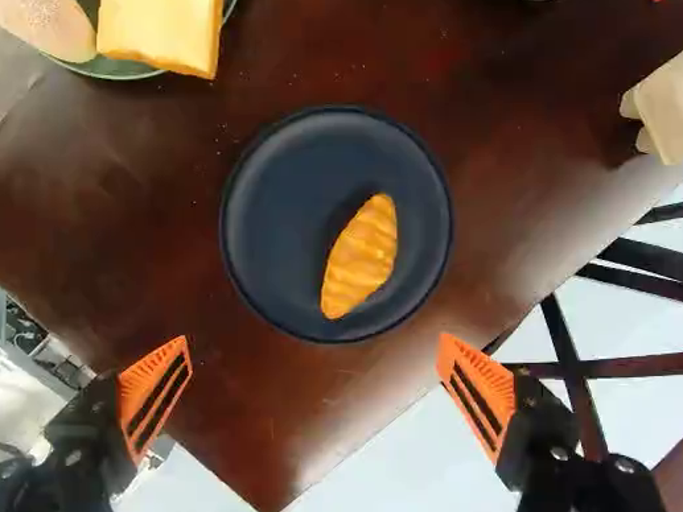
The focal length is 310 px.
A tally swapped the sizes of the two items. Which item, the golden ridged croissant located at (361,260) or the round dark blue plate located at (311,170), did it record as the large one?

the golden ridged croissant

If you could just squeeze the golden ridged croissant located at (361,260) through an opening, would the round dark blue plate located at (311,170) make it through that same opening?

no

